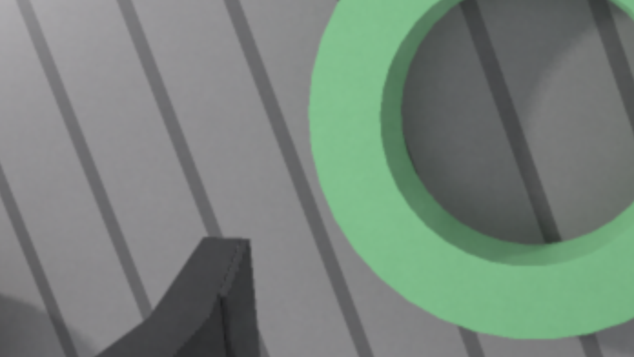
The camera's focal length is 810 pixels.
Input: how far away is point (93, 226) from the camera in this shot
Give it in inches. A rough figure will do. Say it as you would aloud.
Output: Eleven inches
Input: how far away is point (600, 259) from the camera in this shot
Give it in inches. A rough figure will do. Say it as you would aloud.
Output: Eight inches
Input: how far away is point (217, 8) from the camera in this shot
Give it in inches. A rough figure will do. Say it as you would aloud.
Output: Ten inches
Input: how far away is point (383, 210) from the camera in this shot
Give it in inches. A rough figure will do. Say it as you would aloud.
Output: Nine inches
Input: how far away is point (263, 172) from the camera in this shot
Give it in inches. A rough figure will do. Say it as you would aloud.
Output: Ten inches
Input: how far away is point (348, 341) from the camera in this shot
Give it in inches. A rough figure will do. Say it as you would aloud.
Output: Ten inches
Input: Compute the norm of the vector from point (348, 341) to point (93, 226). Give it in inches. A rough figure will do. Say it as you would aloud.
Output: Four inches
